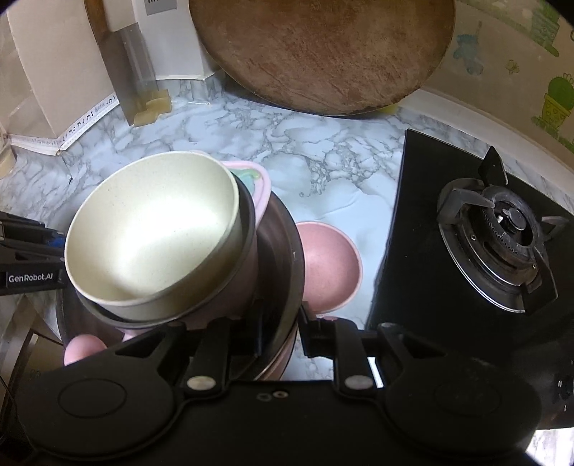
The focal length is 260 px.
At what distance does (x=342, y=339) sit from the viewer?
0.081m

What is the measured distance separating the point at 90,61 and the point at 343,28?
408 mm

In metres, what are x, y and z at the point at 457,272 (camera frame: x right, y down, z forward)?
(0.188, 0.030, 0.238)

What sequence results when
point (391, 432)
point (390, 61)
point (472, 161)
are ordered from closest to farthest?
point (391, 432) → point (390, 61) → point (472, 161)

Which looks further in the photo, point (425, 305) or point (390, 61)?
point (390, 61)

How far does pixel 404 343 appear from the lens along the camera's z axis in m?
0.077

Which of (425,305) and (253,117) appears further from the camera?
(253,117)

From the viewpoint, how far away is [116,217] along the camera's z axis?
152 millimetres

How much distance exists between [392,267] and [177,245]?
0.641ft

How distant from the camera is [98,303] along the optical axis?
0.095m

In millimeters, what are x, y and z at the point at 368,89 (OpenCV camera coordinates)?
(129, -228, 332)

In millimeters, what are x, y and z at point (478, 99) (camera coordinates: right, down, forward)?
(365, -267, 339)

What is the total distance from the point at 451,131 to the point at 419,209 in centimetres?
26.3

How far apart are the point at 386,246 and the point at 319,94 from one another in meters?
0.264

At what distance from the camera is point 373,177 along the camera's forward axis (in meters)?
0.324

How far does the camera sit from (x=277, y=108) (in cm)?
41.9

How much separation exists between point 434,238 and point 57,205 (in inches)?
21.14

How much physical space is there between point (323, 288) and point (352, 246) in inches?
1.52

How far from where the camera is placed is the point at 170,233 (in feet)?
0.547

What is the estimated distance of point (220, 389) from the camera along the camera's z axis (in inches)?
2.16

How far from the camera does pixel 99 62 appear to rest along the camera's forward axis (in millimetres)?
303

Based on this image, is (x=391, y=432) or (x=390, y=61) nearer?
(x=391, y=432)

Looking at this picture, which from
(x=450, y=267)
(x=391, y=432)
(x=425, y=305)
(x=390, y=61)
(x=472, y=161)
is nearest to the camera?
(x=391, y=432)
